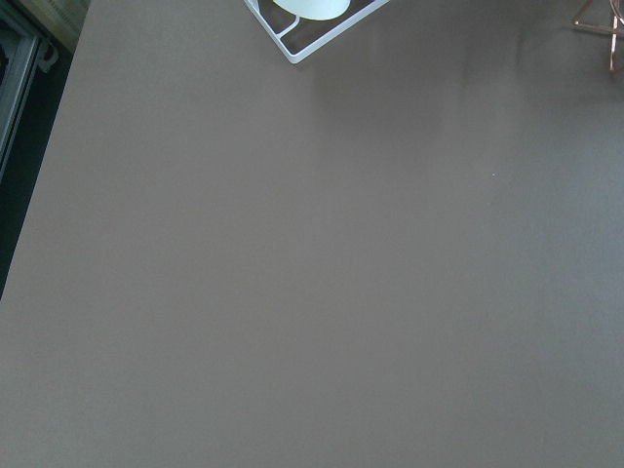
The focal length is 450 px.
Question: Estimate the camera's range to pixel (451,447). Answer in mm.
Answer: around 388 mm

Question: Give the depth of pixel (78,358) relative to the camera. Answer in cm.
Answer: around 39.4 cm

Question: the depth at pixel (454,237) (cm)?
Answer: around 41.1 cm

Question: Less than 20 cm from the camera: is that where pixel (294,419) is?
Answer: nope

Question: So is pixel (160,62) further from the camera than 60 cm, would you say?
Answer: nope

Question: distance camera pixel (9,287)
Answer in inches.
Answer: around 15.7 in

